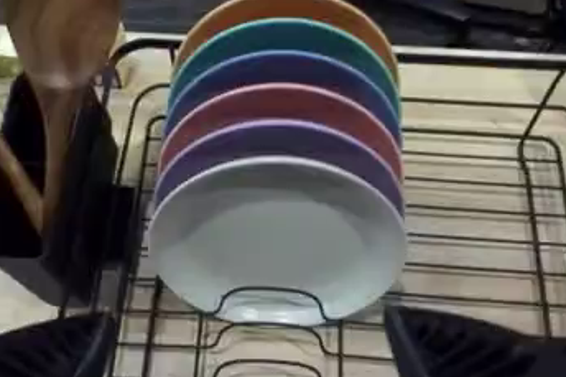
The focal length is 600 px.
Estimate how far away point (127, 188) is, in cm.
49.9
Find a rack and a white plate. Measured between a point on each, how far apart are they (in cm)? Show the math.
Rack: at (538, 259), depth ≈ 50.3 cm
White plate: at (275, 223), depth ≈ 41.2 cm
Offset across the image ≈ 22.6 cm
Depth offset = 50.3 − 41.2 = 9.1 cm
Distance = √(offset across the image² + depth offset²) = √(22.6² + 9.1²) = 24.4 cm
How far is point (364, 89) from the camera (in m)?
0.39
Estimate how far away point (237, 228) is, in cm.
41.8
